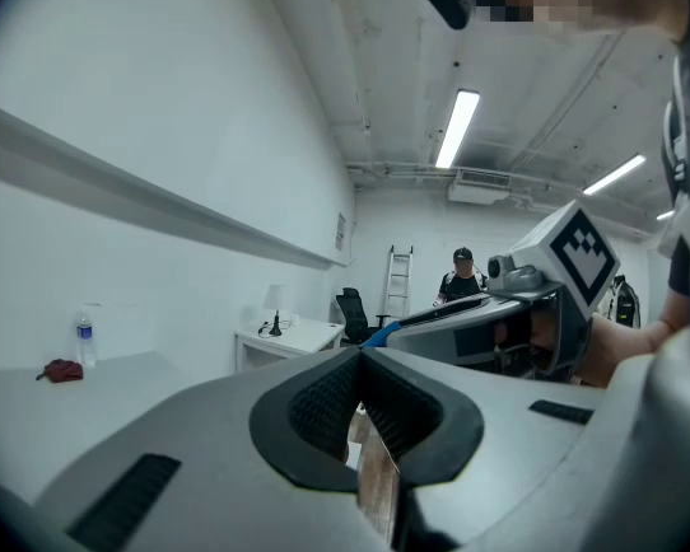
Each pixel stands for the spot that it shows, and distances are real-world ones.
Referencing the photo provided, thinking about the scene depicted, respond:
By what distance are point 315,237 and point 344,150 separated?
5.082ft

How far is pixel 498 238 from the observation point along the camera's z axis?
2.98 m

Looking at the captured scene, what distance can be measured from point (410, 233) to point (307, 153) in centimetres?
241.7

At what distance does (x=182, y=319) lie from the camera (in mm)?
843

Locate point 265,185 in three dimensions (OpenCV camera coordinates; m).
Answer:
(-0.526, -0.585, 1.123)

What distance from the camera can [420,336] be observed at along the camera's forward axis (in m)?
0.12

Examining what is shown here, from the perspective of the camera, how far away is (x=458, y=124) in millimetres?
1355

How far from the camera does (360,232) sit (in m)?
3.58

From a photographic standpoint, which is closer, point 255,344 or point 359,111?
point 255,344

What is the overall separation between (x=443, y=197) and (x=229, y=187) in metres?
3.65

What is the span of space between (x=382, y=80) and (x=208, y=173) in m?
1.98

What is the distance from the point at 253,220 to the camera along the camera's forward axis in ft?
3.56

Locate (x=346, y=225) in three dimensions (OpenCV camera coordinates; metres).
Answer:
(0.030, -0.856, 3.191)

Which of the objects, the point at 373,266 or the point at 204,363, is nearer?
the point at 204,363

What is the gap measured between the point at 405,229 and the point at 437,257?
77.9 centimetres

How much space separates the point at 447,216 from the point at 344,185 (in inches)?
79.51

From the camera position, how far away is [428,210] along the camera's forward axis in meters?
3.32

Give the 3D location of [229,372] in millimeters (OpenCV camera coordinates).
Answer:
(-808, 691, 1196)

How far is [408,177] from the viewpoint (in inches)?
114.20

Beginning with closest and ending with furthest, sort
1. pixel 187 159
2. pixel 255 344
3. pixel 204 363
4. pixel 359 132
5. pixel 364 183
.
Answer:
pixel 187 159 < pixel 204 363 < pixel 255 344 < pixel 359 132 < pixel 364 183

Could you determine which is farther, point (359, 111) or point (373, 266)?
point (373, 266)

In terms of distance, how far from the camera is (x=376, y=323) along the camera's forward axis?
3368 millimetres

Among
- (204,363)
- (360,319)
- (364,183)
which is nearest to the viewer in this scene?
(204,363)
